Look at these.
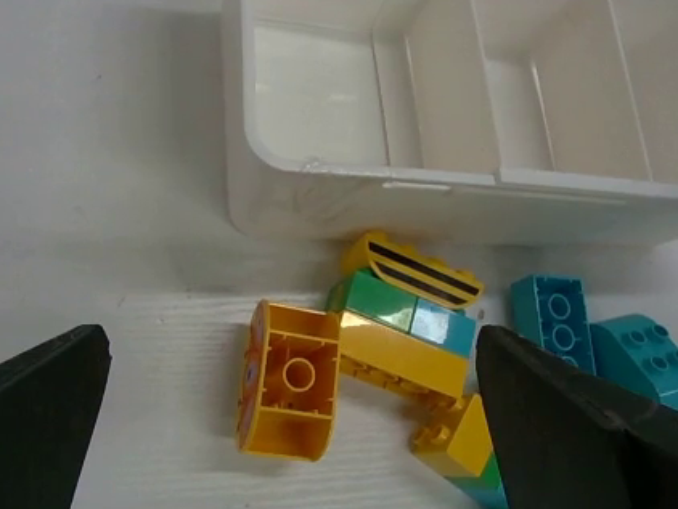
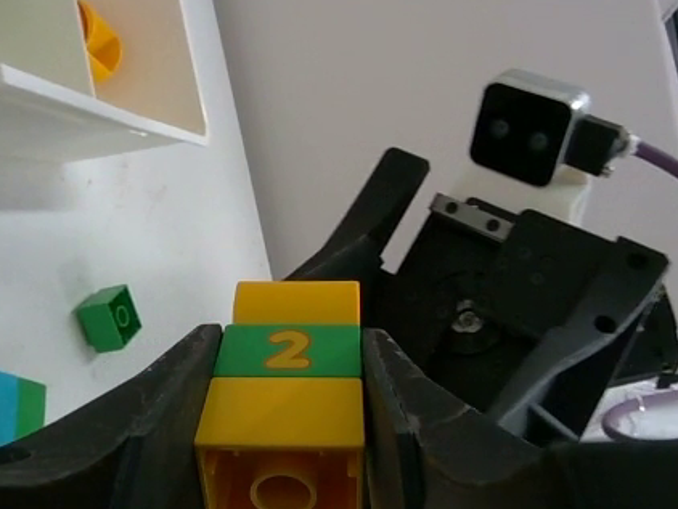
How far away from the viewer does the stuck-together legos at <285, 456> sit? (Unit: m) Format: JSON {"answer_m": 0.125}
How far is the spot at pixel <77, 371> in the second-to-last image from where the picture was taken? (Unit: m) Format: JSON {"answer_m": 0.131}
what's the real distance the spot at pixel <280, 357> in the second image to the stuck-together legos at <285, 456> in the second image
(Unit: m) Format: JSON {"answer_m": 0.022}
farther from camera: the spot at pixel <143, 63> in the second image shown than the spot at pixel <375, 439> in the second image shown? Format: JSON {"answer": true}
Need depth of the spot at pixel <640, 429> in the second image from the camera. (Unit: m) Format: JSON {"answer_m": 0.433}
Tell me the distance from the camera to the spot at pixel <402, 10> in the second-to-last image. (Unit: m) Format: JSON {"answer_m": 0.345}
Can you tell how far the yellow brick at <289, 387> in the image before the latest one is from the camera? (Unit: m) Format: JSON {"answer_m": 0.240}
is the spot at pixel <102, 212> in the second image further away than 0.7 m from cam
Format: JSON {"answer": false}
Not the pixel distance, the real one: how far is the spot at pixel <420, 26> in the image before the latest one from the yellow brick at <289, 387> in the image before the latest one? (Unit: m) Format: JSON {"answer_m": 0.217}
